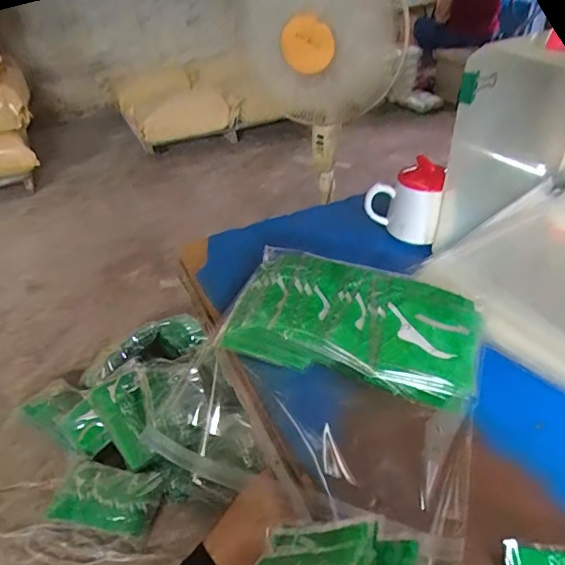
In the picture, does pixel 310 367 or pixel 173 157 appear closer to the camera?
pixel 310 367

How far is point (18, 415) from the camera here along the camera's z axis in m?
1.428

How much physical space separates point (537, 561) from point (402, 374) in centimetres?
18.6

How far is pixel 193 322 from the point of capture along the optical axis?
1.584 metres

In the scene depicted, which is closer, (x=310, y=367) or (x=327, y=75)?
(x=310, y=367)

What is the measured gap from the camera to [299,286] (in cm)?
57.5

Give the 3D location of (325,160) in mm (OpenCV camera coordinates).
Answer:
(116, -327, 1302)

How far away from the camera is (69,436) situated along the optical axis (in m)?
1.308

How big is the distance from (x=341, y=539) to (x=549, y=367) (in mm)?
301

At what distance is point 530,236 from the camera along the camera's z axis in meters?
0.771

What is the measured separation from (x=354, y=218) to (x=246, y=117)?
1.726 m

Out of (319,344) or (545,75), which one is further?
(545,75)

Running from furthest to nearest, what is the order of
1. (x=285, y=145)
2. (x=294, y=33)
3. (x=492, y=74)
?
(x=285, y=145) > (x=294, y=33) > (x=492, y=74)

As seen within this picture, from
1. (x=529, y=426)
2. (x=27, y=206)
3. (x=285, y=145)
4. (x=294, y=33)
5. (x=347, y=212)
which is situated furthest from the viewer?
(x=285, y=145)

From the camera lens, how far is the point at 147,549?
43.71 inches

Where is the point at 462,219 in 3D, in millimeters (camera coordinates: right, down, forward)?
(244, -85, 657)

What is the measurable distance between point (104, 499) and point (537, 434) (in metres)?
1.052

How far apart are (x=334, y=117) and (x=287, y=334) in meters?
0.859

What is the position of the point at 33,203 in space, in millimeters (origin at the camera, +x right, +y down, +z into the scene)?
(-1106, -352, 2151)

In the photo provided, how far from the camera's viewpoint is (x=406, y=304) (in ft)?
1.788

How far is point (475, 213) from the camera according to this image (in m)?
0.666

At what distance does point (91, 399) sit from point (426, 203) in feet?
3.447

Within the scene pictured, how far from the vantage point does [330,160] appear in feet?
4.328
